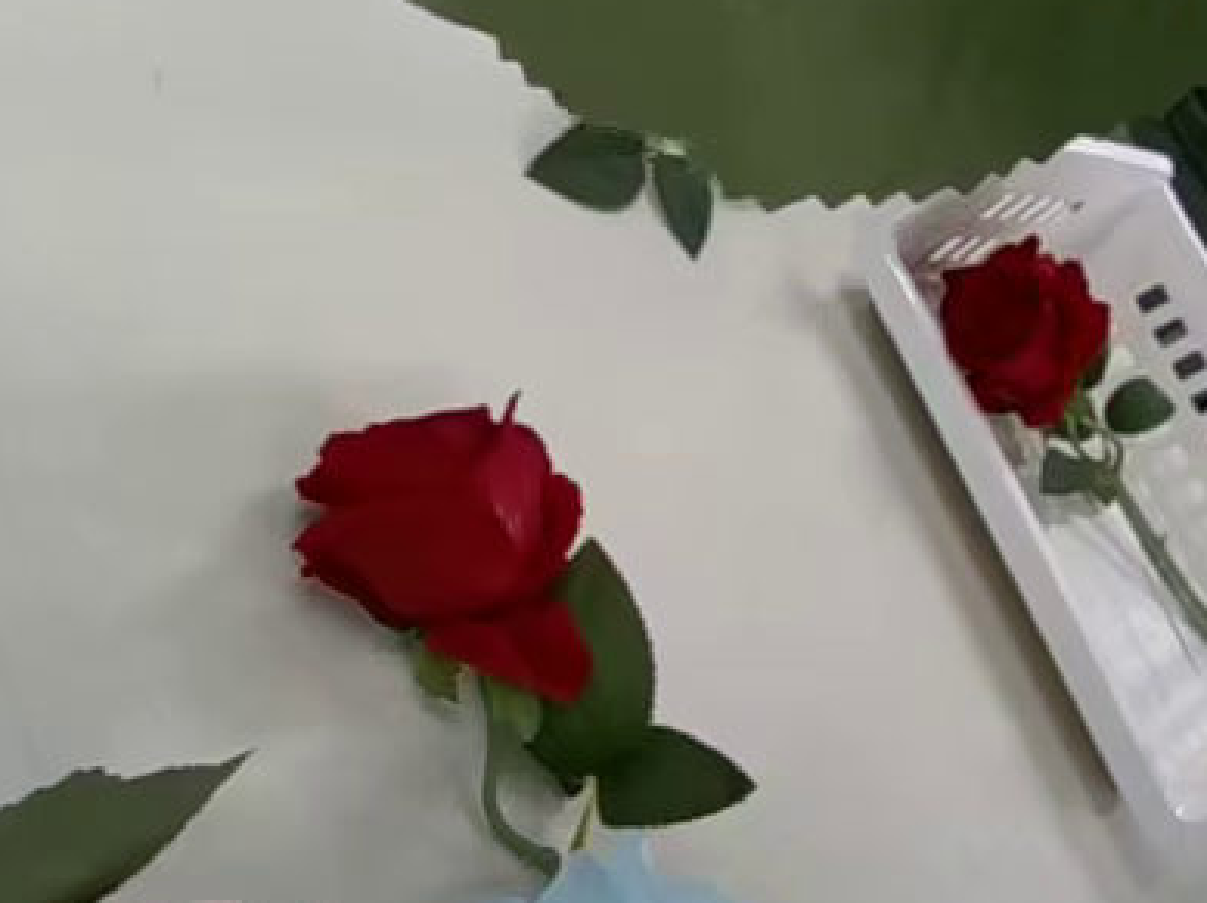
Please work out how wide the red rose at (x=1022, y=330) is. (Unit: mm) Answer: 81 millimeters
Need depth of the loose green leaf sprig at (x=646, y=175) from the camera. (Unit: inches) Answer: 23 inches
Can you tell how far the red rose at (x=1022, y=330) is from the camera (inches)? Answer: 24 inches
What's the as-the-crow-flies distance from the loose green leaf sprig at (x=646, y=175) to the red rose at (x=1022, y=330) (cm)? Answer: 20 centimeters
